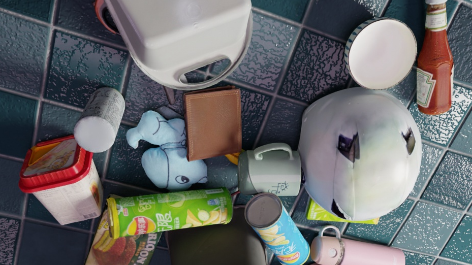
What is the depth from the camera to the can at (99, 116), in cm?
73.3
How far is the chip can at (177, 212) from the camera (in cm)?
83.6
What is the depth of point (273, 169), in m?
0.79
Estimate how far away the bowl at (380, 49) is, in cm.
78.2
